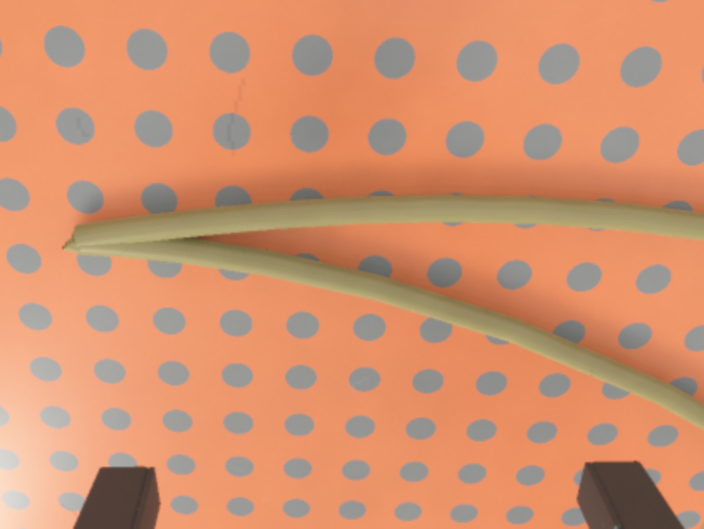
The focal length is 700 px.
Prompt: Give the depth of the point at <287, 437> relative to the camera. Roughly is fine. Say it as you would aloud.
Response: eighteen centimetres

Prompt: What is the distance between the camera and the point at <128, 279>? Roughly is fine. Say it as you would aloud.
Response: fifteen centimetres

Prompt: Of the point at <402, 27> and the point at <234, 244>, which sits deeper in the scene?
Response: the point at <234, 244>

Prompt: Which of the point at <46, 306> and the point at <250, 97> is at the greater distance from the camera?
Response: the point at <46, 306>

